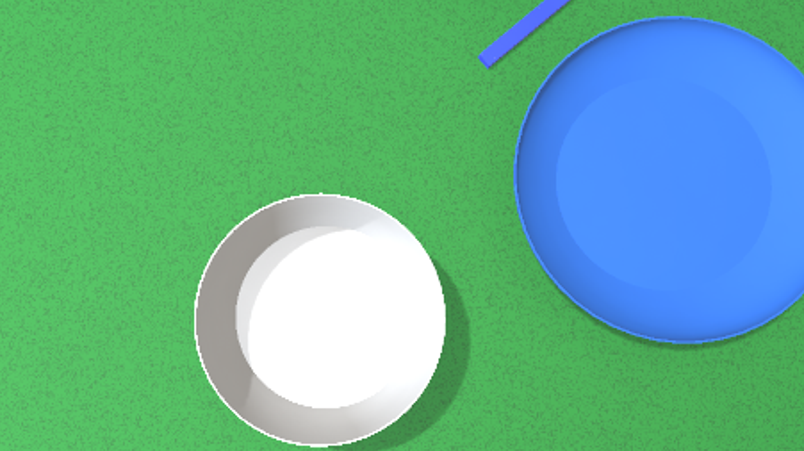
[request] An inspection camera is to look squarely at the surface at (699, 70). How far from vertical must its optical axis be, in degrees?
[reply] 22 deg
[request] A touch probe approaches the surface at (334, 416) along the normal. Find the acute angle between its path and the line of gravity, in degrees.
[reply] 76 deg
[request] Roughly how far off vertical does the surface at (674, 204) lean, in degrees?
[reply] 90 deg
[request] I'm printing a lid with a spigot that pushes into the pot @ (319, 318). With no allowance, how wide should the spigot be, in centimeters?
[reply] 15.4 cm
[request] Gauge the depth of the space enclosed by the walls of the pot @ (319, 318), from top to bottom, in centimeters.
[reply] 8.4 cm
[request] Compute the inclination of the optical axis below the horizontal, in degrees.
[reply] 83 deg
